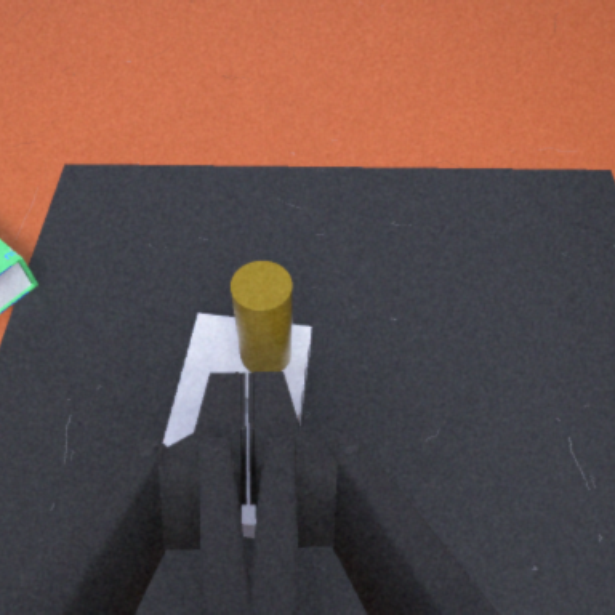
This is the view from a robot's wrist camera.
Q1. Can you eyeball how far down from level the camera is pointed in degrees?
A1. 56

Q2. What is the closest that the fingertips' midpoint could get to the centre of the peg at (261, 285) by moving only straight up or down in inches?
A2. 2.1

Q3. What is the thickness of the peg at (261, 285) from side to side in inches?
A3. 0.9

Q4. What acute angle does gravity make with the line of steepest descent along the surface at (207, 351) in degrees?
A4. 90

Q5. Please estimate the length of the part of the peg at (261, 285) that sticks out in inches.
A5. 1.9

